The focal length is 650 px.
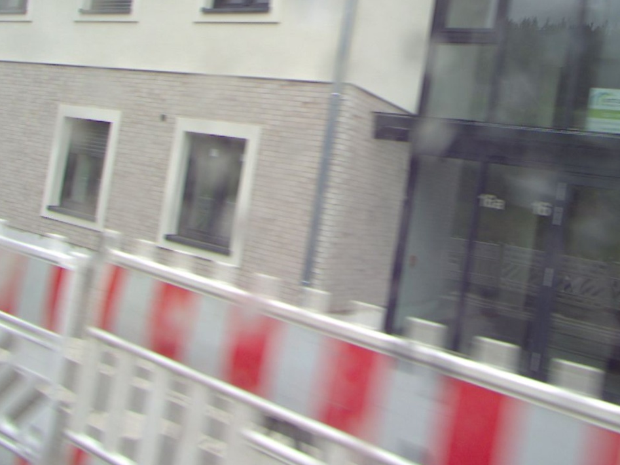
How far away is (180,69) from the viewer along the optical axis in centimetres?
857

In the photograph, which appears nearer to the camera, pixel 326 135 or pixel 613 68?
pixel 326 135

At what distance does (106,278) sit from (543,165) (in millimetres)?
5942

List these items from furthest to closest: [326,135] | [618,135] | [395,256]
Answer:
[395,256] > [326,135] > [618,135]

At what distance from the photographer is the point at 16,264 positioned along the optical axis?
9.70 m

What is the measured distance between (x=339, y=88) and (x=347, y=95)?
0.12 meters

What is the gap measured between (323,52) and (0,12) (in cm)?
655

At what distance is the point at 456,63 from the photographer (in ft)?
30.8

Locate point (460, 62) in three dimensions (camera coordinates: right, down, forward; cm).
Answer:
(227, -247, 948)

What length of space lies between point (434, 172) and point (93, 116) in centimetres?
498

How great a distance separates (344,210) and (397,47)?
6.88 feet

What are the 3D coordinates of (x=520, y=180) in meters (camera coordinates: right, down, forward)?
(3.67, -0.87, 11.00)

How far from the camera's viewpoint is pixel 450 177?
9.95m

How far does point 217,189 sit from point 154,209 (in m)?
0.96

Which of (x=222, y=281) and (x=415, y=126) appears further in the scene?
(x=222, y=281)

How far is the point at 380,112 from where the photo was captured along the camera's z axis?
303 inches

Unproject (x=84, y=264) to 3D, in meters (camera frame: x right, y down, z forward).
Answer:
(-3.16, 0.42, 9.40)

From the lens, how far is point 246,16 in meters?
7.91

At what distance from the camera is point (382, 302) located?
27.8 ft

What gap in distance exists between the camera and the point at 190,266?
8259mm

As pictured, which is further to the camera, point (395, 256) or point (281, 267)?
point (395, 256)

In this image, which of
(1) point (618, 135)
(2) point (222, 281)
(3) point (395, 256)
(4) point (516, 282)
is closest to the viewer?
(1) point (618, 135)

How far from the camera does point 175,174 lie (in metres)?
8.52
